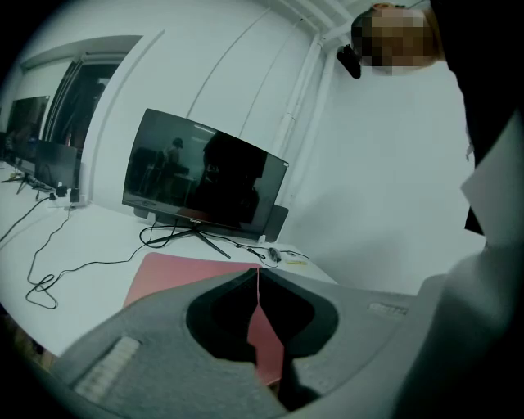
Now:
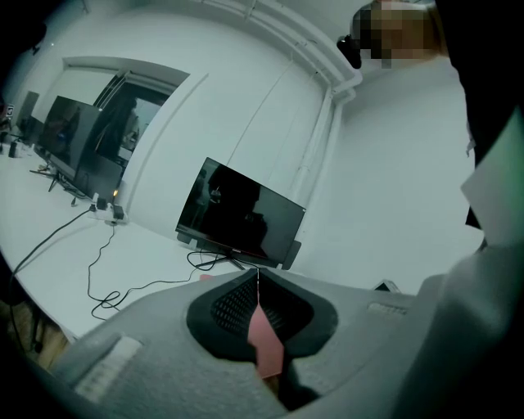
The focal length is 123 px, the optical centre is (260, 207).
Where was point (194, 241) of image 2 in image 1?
[152, 215]
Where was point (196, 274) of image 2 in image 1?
[143, 252]
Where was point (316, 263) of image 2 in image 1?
[309, 233]
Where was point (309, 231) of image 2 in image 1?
[298, 193]
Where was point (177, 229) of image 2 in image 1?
[127, 203]
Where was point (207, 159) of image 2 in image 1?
[147, 110]
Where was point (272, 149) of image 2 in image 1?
[244, 95]
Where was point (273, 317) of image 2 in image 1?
on the gripper
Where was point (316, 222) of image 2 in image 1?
[308, 184]
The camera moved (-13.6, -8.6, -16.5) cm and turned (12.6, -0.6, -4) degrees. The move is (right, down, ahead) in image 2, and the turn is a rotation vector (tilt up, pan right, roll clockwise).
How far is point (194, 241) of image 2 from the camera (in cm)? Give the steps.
Match in image 1: (152, 215)
Lens distortion: too large to triangulate
Depth ≈ 62.2 cm
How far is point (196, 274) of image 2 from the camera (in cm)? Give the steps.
Match in image 1: (143, 252)
Lens distortion: too large to triangulate
Depth ≈ 43.7 cm
